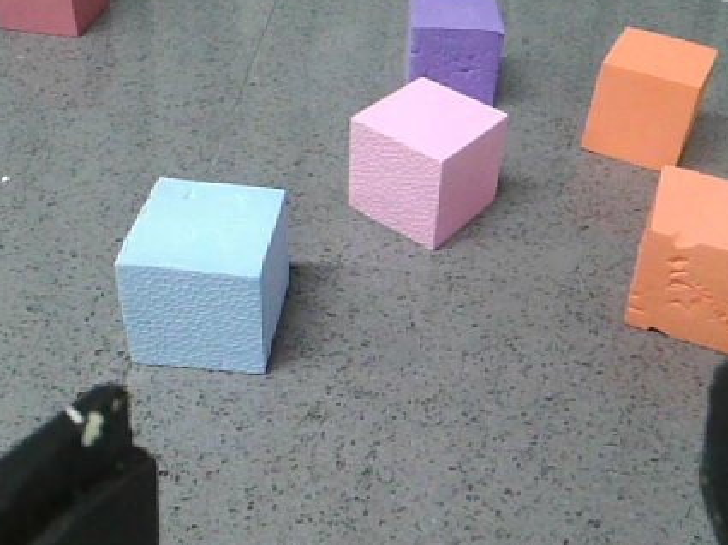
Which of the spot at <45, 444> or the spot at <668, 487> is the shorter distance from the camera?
The spot at <45, 444>

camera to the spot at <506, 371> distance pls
0.39 m

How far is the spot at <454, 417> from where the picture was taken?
0.37 m

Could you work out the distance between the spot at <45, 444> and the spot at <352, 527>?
0.25 m

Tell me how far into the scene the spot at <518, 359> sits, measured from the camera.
0.39 m

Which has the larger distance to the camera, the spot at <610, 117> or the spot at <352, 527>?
The spot at <610, 117>

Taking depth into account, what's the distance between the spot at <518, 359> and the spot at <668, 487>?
0.08 m

